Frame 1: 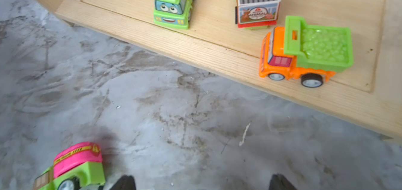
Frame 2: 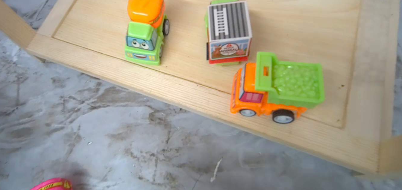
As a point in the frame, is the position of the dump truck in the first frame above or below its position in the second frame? Above
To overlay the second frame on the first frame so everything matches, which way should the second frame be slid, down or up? Up
